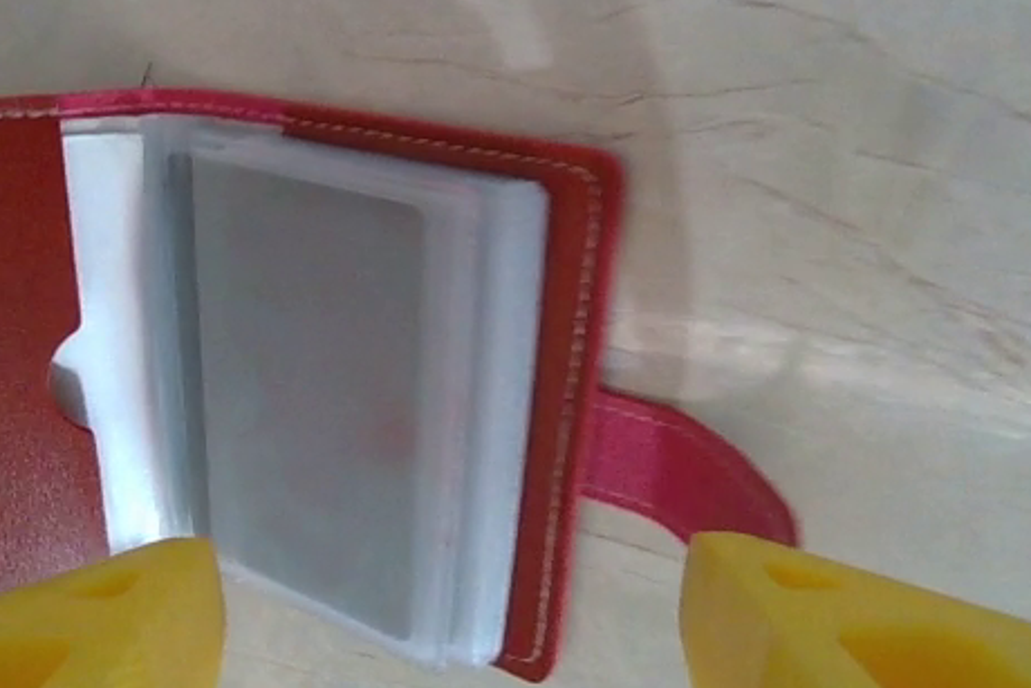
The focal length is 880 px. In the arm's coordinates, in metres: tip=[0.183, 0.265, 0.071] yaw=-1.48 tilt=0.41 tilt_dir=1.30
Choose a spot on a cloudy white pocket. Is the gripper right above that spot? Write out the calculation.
Cloudy white pocket: pixel (489, 384)
Spot straight below the gripper: (577, 365)
Gap right in the picture ~ -0.013 m
Gap up in the picture ~ -0.004 m
Picture right, in the arm's axes = (cos(yaw), sin(yaw)) = (cos(-1.48), sin(-1.48)) = (0.091, -0.996)
Picture up, in the arm's axes = (-sin(yaw), cos(yaw)) = (0.996, 0.091)
Move = gap right * picture right + gap up * picture up = -0.013 * (0.091, -0.996) + (-0.004) * (0.996, 0.091) = (-0.005, 0.013) m
Goal = tip + move = (0.183, 0.265) + (-0.005, 0.013) = (0.178, 0.278) m
Distance to move = sqrt((-0.005)**2 + 0.013**2) = 0.014 m
Lined up (within 0.02 m)? 0.014 < 0.02, so yes
